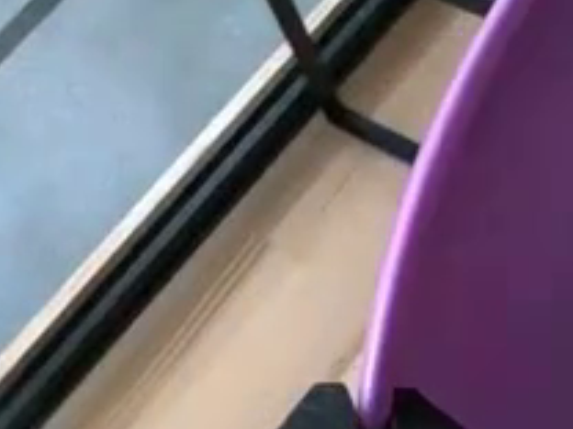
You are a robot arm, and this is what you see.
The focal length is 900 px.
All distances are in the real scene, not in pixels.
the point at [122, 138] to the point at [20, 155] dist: 22.0 cm
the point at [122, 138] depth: 167.7 cm
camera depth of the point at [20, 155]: 174.0 cm
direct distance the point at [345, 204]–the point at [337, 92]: 6.3 cm
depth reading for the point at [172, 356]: 39.1 cm
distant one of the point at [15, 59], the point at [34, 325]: the point at [15, 59]
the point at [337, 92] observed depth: 43.6 cm
